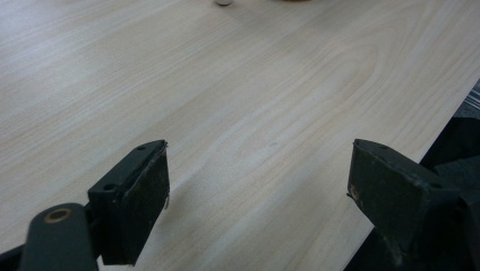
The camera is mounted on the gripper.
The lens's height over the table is 11.4 cm.
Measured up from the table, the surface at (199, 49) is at 0.0 cm.
